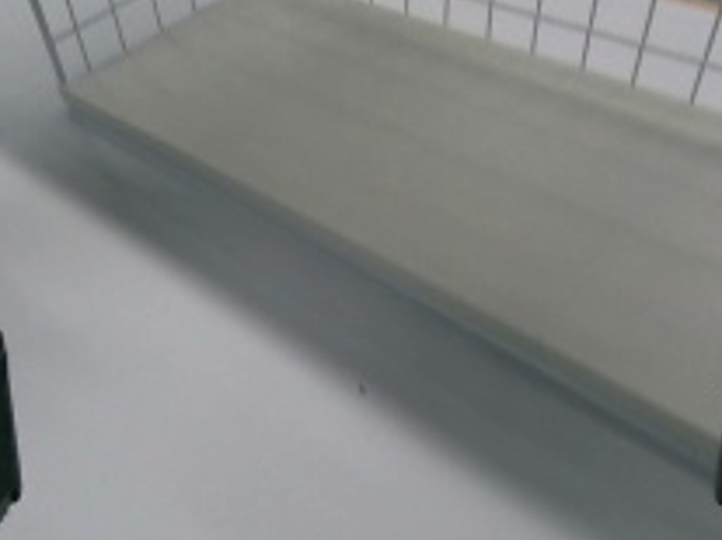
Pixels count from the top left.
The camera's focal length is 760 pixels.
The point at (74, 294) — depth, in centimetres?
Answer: 29.6 cm
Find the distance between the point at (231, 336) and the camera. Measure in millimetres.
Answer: 277 mm
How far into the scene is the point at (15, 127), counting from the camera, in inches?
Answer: 15.0 in
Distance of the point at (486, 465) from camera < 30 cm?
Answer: yes
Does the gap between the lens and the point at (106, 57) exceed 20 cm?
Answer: yes
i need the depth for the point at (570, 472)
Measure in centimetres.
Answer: 23.2 cm
